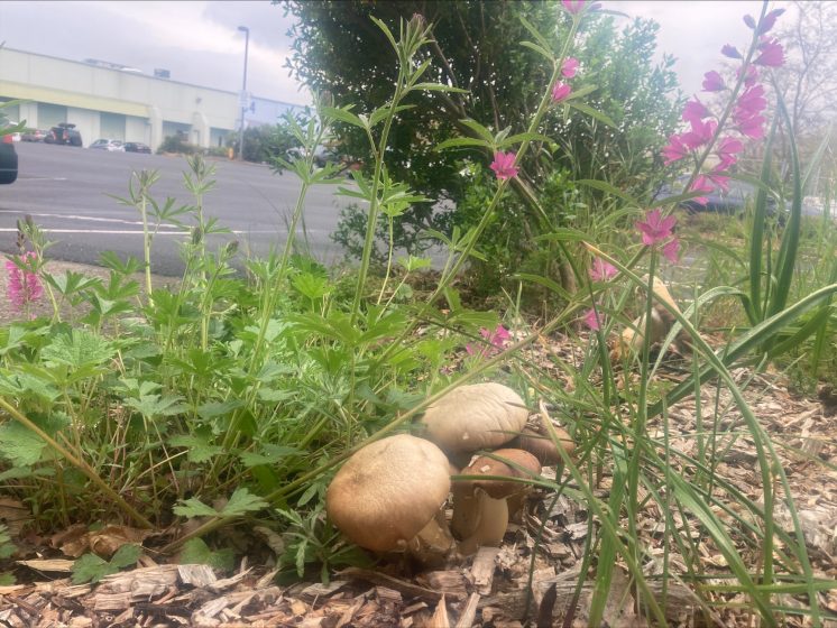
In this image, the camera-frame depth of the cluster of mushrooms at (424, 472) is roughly 72 centimeters.
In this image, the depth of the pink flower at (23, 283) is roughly 100 centimeters.
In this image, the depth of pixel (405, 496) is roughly 70 centimeters.
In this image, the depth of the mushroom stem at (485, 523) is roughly 81 centimeters.
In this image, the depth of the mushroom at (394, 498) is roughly 70 centimeters.
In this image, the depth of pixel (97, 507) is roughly 85 centimeters.
